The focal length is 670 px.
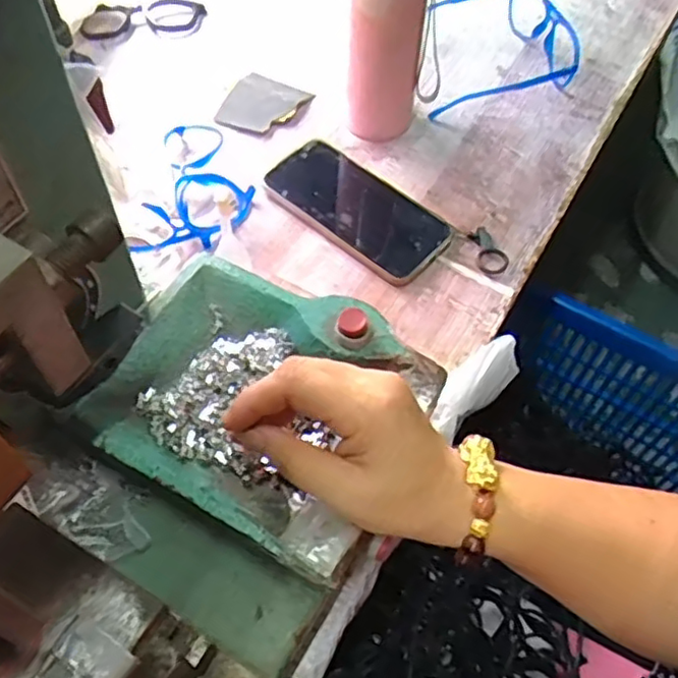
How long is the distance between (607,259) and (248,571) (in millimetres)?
1312

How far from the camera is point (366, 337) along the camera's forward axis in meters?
0.420

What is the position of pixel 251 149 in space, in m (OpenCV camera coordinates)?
(-0.079, -0.171, 0.606)

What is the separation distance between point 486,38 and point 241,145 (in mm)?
305

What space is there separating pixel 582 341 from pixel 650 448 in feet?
0.770

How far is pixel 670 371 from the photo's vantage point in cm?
92.6

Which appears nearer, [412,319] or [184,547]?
[184,547]

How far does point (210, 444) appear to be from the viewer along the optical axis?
1.280 ft

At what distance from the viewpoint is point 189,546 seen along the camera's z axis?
14.95 inches

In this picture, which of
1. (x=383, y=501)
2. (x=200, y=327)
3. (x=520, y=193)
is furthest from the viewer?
(x=520, y=193)

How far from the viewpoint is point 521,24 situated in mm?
774

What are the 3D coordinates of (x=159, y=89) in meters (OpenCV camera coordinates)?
(-0.185, -0.257, 0.690)

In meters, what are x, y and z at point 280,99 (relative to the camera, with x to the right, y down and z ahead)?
(-0.056, -0.229, 0.641)

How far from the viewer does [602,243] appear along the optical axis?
1480mm

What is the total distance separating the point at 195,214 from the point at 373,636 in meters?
0.365

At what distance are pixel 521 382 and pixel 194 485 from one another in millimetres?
806

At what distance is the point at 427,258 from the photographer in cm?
54.7

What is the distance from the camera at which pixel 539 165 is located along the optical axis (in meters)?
0.616

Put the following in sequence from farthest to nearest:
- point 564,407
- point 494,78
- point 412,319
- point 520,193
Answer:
point 564,407
point 494,78
point 520,193
point 412,319

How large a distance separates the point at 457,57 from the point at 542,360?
507mm

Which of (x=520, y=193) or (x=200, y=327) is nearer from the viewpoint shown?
(x=200, y=327)

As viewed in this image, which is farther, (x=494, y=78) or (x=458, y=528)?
(x=494, y=78)

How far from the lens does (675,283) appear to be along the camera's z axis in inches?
58.79
